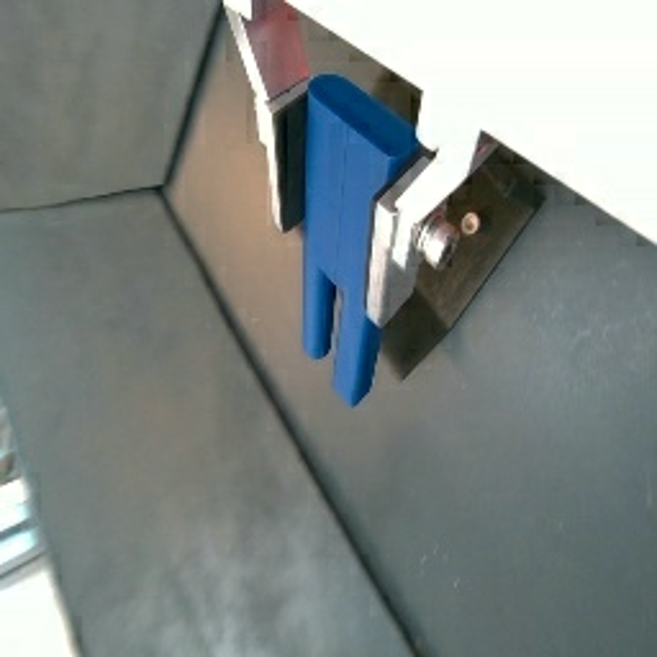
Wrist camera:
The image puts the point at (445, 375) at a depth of 0.264 metres.
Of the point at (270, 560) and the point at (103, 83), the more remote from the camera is the point at (103, 83).
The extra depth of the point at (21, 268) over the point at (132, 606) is 0.103 metres.
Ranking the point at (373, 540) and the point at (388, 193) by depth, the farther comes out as the point at (373, 540).
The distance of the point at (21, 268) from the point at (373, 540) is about 0.405 metres.
